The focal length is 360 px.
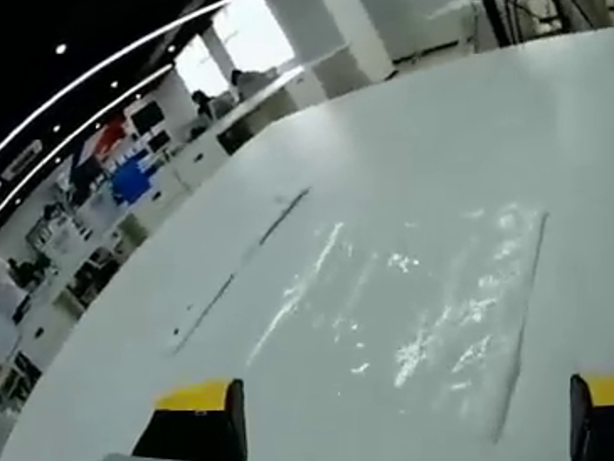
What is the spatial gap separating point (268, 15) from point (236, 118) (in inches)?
109.55

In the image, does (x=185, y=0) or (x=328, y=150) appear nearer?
(x=328, y=150)

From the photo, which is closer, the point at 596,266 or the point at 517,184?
the point at 596,266

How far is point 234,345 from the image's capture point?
0.316 meters

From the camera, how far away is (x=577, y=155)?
0.762 ft

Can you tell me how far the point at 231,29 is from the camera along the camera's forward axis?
504.1cm

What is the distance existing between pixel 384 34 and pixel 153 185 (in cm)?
381.9

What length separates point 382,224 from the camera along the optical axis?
32.8 cm

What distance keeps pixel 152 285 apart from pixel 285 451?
0.479 metres

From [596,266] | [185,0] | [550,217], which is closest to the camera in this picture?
[596,266]

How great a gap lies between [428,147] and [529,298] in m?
0.263

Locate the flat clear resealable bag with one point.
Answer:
[426, 308]

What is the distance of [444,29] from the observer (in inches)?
151.06

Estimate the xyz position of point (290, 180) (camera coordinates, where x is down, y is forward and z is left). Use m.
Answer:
(-0.079, 0.575, 0.028)

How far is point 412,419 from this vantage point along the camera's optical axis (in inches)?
6.57

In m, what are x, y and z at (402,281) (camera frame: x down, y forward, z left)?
(0.038, 0.255, -0.070)

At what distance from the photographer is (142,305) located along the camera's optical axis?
0.551 m

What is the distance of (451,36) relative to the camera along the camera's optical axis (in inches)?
151.55
